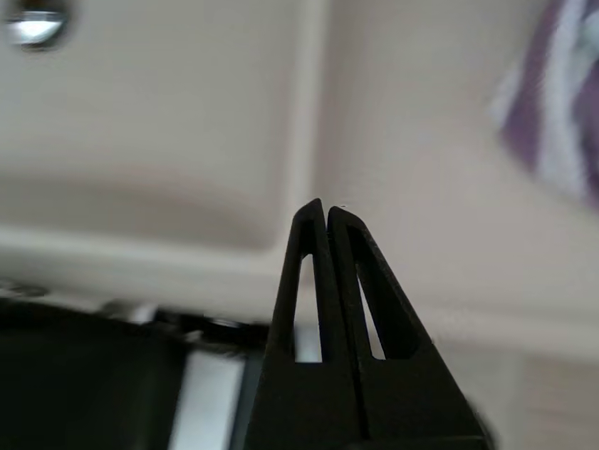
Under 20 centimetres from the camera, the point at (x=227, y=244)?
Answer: No.
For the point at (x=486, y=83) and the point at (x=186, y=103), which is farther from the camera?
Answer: The point at (x=186, y=103).
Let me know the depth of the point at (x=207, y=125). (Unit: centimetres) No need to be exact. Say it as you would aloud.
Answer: Thirty-eight centimetres.
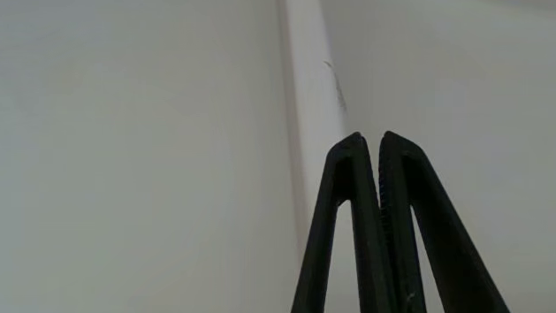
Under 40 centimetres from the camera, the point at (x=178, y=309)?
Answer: Yes.
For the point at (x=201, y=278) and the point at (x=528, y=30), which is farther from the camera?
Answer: The point at (x=528, y=30).
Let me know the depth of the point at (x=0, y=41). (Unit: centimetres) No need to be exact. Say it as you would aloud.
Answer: Forty-one centimetres.
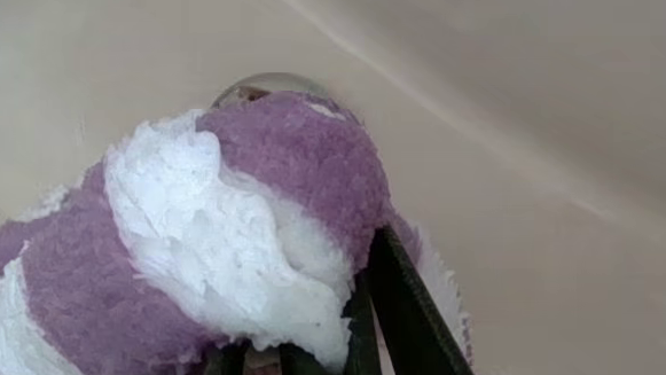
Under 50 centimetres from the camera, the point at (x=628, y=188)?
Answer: Yes.
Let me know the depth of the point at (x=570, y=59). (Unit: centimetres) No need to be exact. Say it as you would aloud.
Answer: Twenty-nine centimetres.
